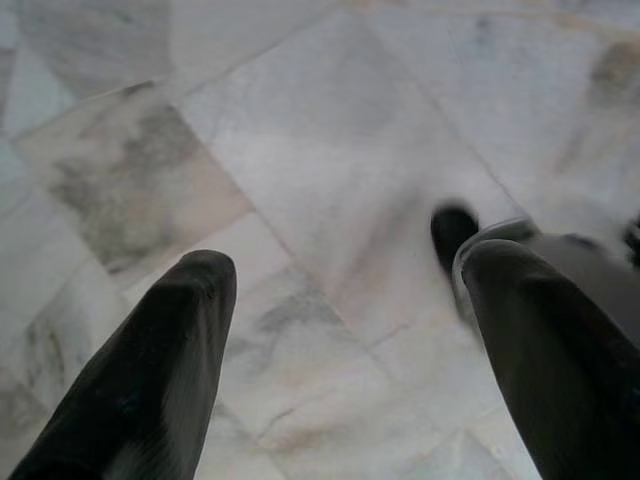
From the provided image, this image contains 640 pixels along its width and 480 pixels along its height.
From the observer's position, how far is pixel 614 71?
551 millimetres

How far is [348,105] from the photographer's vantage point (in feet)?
2.02

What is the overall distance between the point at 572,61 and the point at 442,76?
175mm

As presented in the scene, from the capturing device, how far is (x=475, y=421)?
62.8 centimetres

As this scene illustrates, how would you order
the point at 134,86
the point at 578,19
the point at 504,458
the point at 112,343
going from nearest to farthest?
the point at 112,343, the point at 578,19, the point at 504,458, the point at 134,86

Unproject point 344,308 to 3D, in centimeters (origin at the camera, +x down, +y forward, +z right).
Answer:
(10.8, 64.8, 3.0)

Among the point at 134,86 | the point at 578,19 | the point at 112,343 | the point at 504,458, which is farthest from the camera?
the point at 134,86

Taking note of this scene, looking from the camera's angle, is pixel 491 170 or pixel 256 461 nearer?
pixel 491 170

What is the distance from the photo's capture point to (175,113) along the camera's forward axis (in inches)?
26.42

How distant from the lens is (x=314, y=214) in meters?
0.64

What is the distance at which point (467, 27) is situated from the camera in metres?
0.57

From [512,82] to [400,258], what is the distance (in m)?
0.30

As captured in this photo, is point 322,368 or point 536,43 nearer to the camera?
point 536,43

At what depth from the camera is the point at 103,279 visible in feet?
2.44

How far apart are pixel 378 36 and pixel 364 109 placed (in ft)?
0.35

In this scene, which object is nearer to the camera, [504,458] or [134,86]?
[504,458]

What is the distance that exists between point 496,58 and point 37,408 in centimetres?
106.5

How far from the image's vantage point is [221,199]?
0.67 metres

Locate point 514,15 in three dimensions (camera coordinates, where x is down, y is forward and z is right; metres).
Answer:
(-0.317, 0.564, 0.265)

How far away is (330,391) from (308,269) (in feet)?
0.68

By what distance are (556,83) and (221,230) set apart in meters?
0.55

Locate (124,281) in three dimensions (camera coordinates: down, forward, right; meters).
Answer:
(0.073, 0.732, -0.365)

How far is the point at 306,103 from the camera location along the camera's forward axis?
626mm
